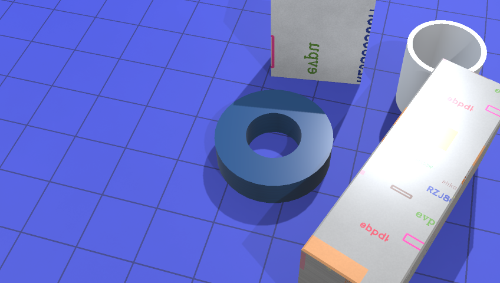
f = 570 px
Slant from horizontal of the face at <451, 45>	88°
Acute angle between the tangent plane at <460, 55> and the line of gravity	2°
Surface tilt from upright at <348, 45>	0°
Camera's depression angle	55°
